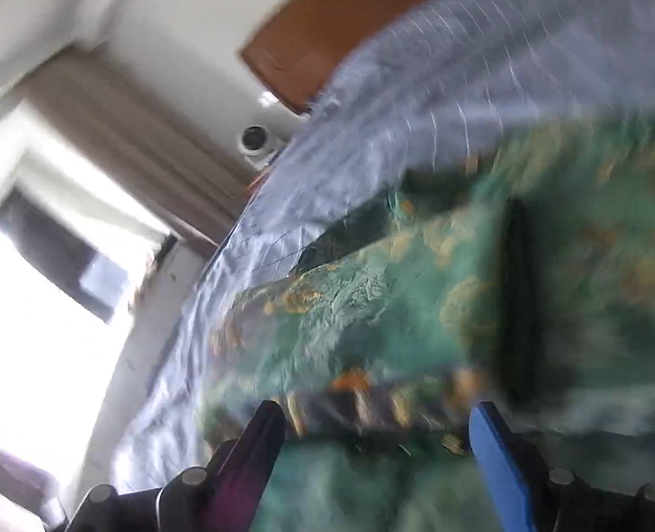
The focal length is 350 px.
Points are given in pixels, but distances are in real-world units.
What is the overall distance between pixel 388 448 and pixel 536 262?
0.14 meters

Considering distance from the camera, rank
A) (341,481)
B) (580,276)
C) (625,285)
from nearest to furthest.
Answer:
(625,285) < (580,276) < (341,481)

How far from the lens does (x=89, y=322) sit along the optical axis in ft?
7.37

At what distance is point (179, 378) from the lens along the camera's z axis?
0.62m

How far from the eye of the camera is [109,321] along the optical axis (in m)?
2.35

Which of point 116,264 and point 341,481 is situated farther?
point 116,264

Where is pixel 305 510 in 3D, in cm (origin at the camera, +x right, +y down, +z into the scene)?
(-2.0, 15.9, 18.6)

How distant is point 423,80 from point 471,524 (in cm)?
85.2

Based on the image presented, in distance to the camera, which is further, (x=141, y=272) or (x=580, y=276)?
(x=141, y=272)

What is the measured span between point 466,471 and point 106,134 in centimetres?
245.3

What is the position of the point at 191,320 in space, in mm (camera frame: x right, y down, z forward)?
(-320, 118, 757)

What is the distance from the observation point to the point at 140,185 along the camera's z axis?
1901 mm

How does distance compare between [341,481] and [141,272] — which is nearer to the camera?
[341,481]

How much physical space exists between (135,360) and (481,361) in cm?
193.6

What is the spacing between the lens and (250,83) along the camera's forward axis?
6.255 feet

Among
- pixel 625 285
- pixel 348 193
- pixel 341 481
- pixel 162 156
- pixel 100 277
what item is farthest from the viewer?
pixel 100 277

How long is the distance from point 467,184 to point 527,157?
66 millimetres

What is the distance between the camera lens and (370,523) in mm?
148

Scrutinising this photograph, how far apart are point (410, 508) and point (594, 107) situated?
39.8 centimetres

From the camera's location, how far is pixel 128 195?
1.92 m

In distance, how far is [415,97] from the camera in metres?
0.66

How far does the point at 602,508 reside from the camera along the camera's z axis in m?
0.04

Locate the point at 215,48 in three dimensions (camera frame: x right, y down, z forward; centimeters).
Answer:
(-73.0, -136.4, 176.1)
